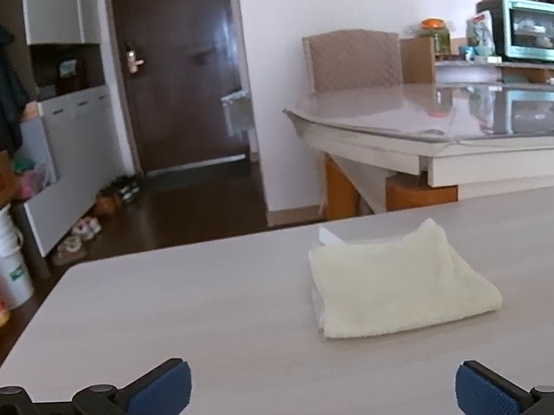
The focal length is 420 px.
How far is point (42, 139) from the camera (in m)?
1.868
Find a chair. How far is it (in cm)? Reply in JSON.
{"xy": [355, 62], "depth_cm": 164.0}
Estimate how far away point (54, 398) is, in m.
0.272
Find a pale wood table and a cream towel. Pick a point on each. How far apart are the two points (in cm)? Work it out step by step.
Pale wood table: pixel (221, 341), depth: about 33.1 cm
Cream towel: pixel (399, 288), depth: about 36.3 cm
Difference across the image: about 15.6 cm
Depth difference = 36.3 - 33.1 = 3.2 cm
Total distance = sqrt(difference across the image^2 + depth difference^2) = sqrt(15.6^2 + 3.2^2) = 15.9 cm
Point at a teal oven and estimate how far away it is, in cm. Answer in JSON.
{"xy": [536, 31], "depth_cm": 154.1}
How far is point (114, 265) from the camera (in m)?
0.476
